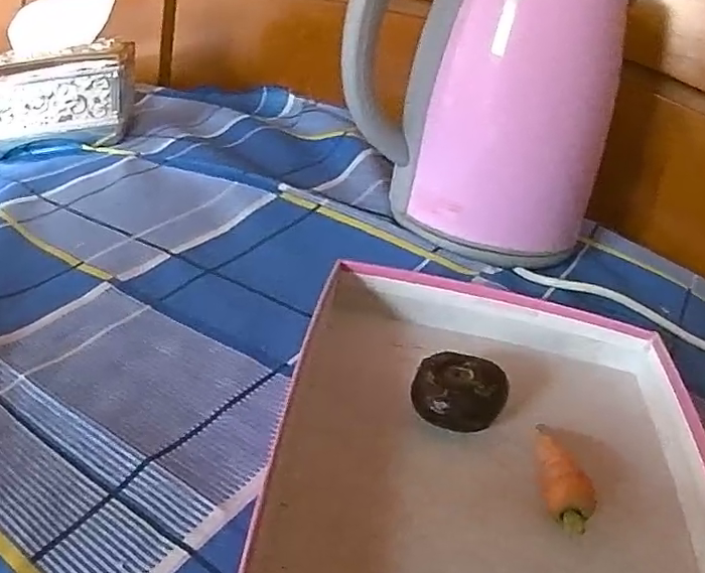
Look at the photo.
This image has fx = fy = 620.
The range from the camera to the spot at [619, 212] is 21.7 inches.
Weighing the spot at [503, 335] against the spot at [32, 164] for camera distance, the nearer is the spot at [503, 335].
Given the spot at [664, 477] and the spot at [56, 114], the farther one from the lens is the spot at [56, 114].
Of the spot at [487, 67] and the spot at [691, 561], nearest the camera position is the spot at [691, 561].
The spot at [32, 164] lies at a distance from the spot at [619, 212] of about 21.8 inches.
